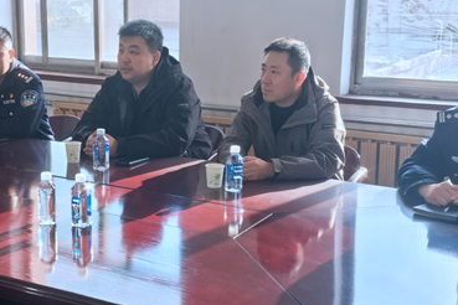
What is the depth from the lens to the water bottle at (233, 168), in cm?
282.2
